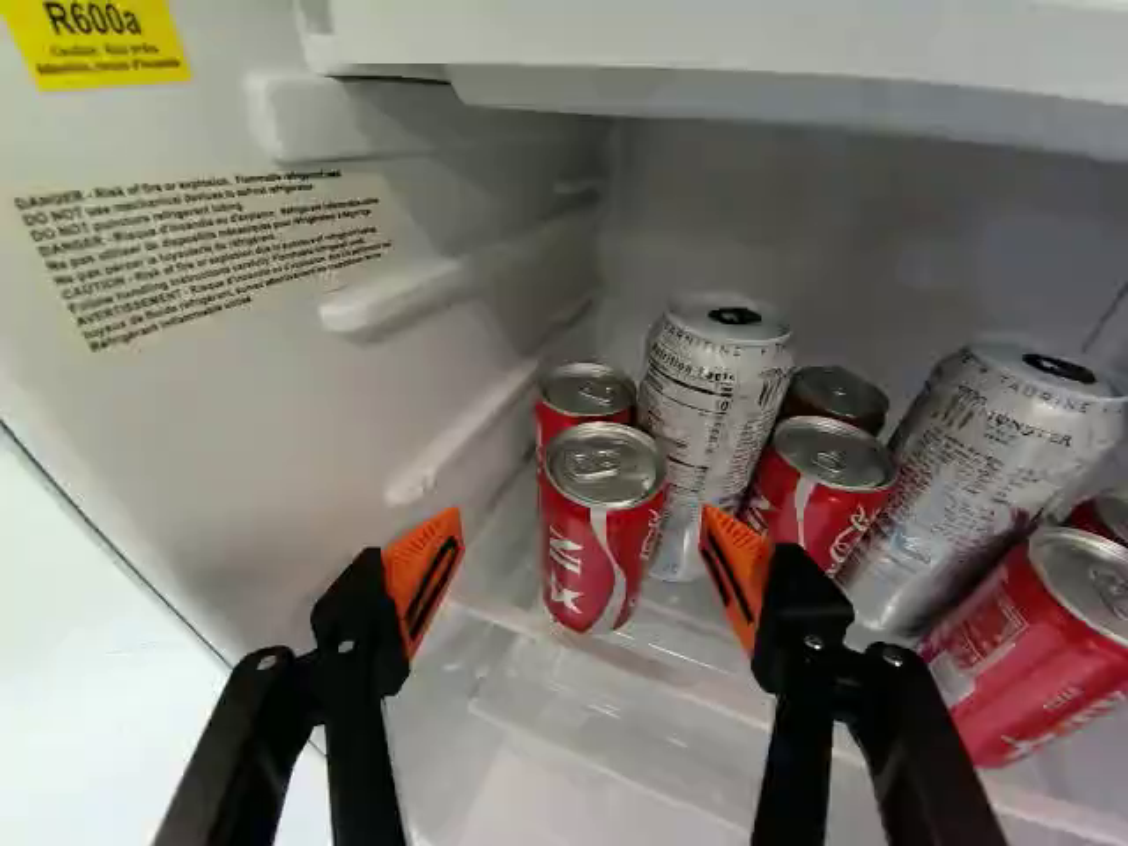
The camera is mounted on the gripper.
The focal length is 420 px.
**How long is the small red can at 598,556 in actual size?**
About 10.5cm.

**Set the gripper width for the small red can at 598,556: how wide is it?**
About 5.0cm.

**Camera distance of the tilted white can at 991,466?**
About 16.1cm.

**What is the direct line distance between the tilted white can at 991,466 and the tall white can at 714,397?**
About 10.8cm.

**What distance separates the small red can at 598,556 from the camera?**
About 17.9cm.

